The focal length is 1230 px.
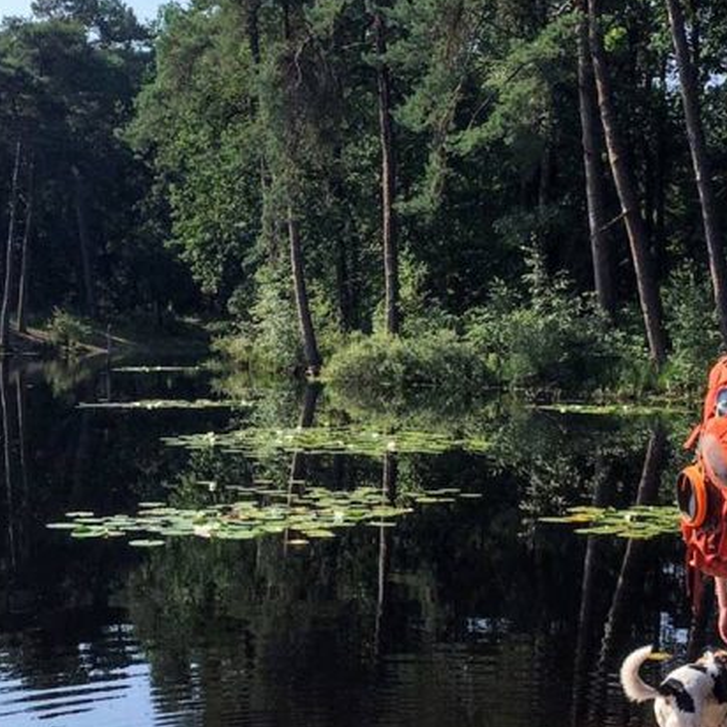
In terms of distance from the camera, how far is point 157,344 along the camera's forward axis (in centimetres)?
6327

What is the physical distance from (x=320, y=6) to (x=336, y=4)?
2.10 ft

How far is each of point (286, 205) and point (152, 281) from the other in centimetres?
3363

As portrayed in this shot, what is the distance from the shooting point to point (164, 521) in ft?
44.6

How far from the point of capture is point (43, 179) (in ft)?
202

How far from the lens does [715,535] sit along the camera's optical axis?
460 centimetres

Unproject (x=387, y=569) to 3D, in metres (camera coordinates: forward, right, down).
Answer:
(11.45, 0.22, 1.92)

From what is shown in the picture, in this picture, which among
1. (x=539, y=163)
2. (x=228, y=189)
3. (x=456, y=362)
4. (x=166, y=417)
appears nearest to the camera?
(x=166, y=417)

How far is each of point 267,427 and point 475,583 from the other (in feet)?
42.1

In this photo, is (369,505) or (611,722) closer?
(611,722)

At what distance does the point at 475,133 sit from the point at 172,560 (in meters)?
20.2

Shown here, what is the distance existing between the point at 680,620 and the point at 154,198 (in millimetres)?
59986

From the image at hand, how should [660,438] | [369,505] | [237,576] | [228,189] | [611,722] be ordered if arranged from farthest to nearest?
1. [228,189]
2. [660,438]
3. [369,505]
4. [237,576]
5. [611,722]

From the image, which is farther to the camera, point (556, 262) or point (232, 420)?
point (556, 262)

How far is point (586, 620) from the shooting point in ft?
31.9

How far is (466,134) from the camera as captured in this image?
98.0 ft

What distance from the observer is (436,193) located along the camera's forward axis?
33.7m

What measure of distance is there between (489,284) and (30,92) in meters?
28.2

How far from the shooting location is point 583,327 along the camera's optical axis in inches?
1190

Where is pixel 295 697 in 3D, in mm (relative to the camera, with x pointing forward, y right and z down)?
(7650, -425, 2089)

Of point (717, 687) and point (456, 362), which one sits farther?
point (456, 362)

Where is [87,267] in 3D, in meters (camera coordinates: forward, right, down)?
(64.89, -14.65, -5.10)

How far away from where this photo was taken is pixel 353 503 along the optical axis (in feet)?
48.2
